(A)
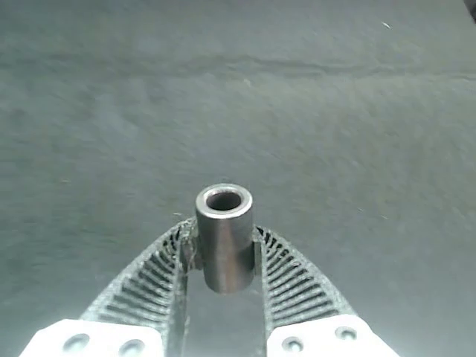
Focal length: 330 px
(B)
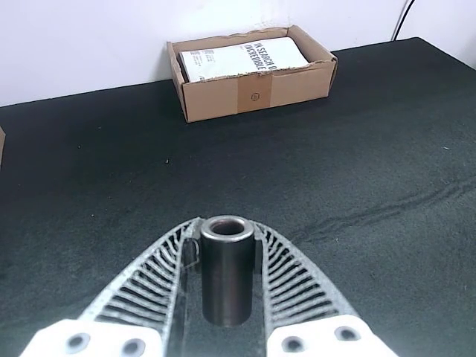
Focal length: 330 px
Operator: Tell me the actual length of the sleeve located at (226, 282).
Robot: 0.041 m
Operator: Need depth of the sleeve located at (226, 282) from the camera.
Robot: 0.118 m
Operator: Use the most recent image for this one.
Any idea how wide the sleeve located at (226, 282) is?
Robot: 0.018 m
